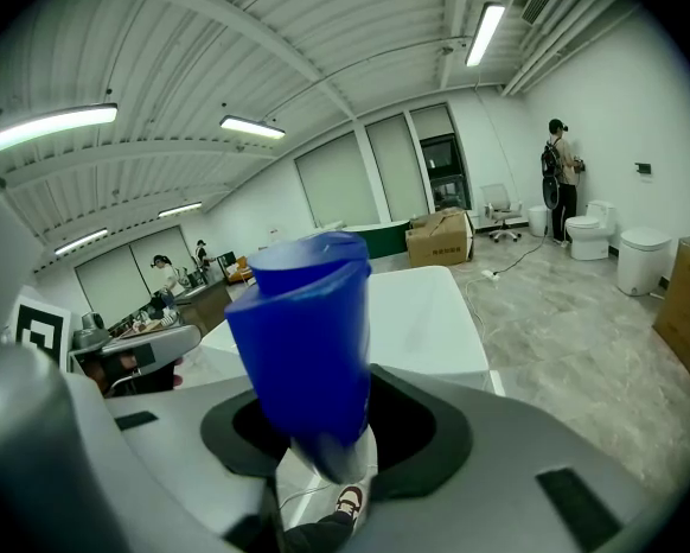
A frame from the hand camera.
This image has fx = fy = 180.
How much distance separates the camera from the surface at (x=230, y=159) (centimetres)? Roughly 304.1 centimetres
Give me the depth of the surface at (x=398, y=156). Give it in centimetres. Roughly 307.5 centimetres
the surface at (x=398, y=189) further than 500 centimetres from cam No
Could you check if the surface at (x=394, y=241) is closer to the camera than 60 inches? No
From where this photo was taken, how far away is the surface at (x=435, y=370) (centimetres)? Roughly 40.2 centimetres
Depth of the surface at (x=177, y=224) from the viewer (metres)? Roughly 4.413 metres
